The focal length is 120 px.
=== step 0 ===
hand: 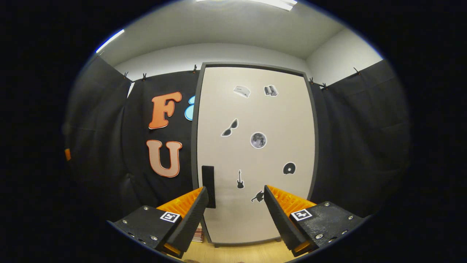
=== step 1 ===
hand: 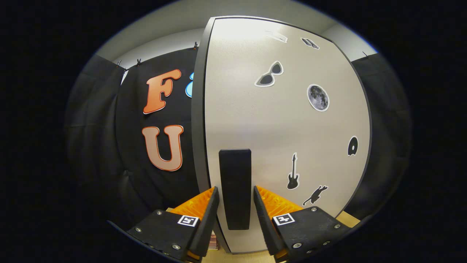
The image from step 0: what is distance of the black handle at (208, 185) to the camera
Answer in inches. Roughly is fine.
about 11 in
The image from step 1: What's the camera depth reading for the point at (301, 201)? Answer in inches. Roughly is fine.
about 6 in
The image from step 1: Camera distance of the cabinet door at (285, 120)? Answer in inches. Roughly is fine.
about 6 in
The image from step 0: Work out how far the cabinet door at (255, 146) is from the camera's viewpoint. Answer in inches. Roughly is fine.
about 12 in
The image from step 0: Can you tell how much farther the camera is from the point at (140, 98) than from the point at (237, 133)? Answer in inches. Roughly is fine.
about 22 in
